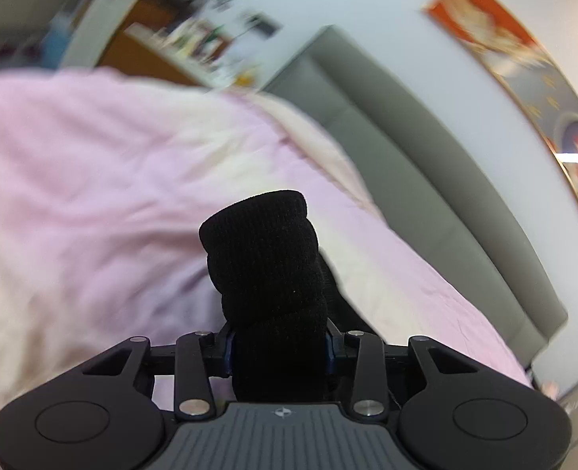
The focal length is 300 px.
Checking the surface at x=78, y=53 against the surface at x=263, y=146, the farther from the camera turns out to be the surface at x=78, y=53.
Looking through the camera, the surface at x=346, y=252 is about 54.2cm away.
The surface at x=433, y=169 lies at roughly 112.6cm from the camera.
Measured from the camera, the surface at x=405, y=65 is 118.8cm away.
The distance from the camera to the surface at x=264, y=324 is 11.5cm.
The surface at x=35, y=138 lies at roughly 24.0cm from the camera.
